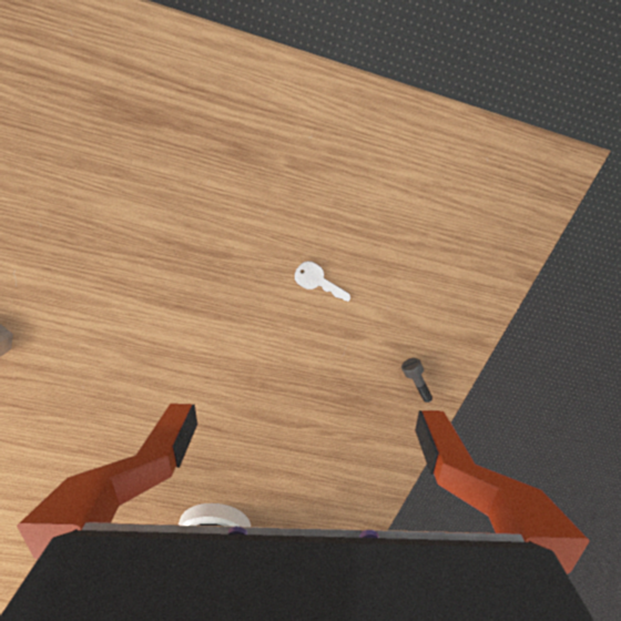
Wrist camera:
<question>camera distance: the key at pixel (317, 278) less than the point at (530, 319)?</question>
<answer>yes</answer>
<question>Which is closest to the camera between the point at (583, 343) and the bolt at pixel (415, 372)?</question>
<answer>the bolt at pixel (415, 372)</answer>
<question>distance camera the point at (424, 336)</question>
<answer>roughly 0.319 meters</answer>
<question>Please report the distance between the lens and the point at (236, 89).</question>
<answer>roughly 0.232 meters</answer>
<question>What's the length of the vector from the bolt at pixel (415, 372) to the key at pixel (317, 278)?</question>
<answer>roughly 0.124 meters</answer>
<question>Check whether the distance from the camera to the point at (469, 168) exceeds 0.64 meters.</question>
<answer>no</answer>
<question>The point at (91, 174) to the point at (530, 319), how far?</question>
<answer>roughly 1.309 meters</answer>
<question>From the camera, how far is the point at (146, 64)?</question>
<answer>roughly 0.226 meters</answer>
